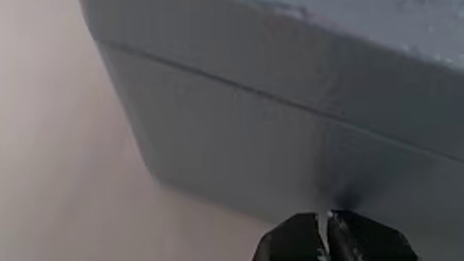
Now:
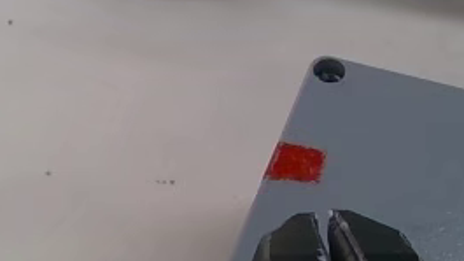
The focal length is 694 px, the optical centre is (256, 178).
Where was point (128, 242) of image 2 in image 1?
out of view
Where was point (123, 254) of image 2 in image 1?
out of view
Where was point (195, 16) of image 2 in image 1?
out of view
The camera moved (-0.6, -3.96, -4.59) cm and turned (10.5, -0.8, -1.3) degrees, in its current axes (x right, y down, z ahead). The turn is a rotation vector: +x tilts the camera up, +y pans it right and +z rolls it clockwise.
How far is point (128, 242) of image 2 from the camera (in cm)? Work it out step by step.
Same point in image 1: out of view, so can't triangulate
Estimated depth ≈ 19.2 cm
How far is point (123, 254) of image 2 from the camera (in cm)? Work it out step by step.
Same point in image 1: out of view, so can't triangulate
Estimated depth ≈ 19.0 cm
